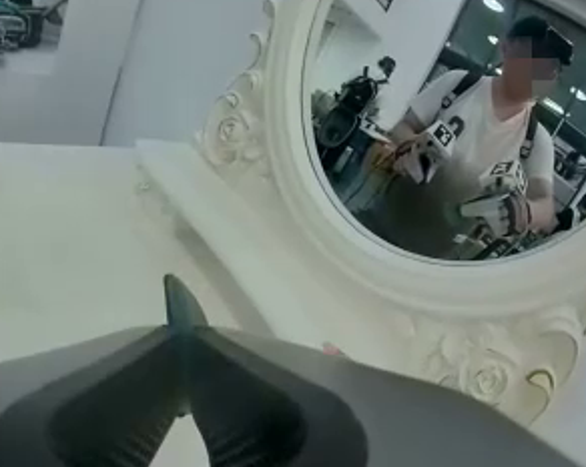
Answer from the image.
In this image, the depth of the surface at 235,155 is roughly 0.513 metres.
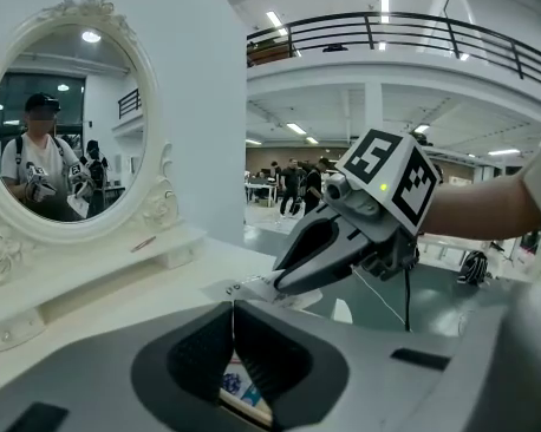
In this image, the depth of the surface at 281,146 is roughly 5.375 metres.
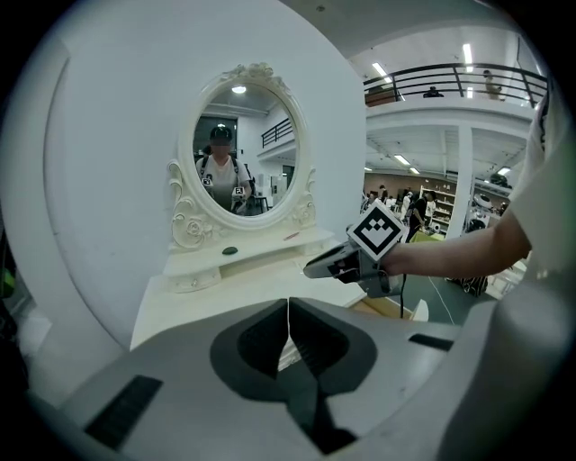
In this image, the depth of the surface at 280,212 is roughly 0.620 metres.
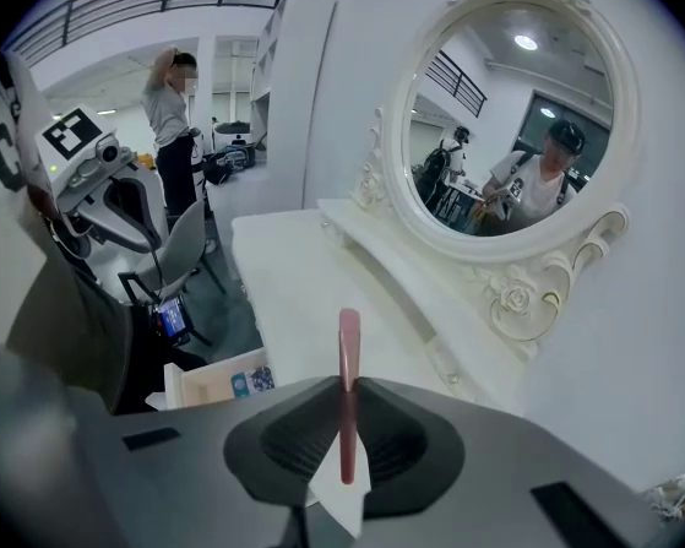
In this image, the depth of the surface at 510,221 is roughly 0.276 metres.
